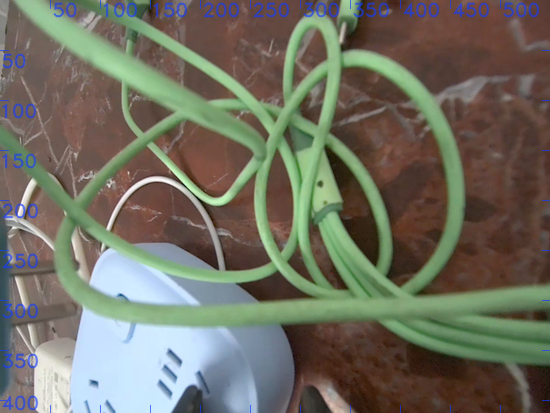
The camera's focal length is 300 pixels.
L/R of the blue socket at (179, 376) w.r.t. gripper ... left
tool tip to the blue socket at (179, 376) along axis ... 0.8cm
